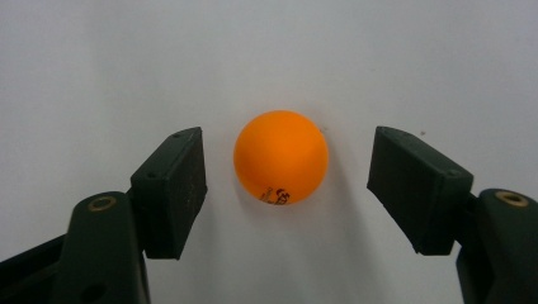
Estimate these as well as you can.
Estimate the ball's real width, not how big it looks in the image. Measure in mm. Number only.
38

Compute the depth of the ball in camera coordinates. Measure in mm. Number only.
103

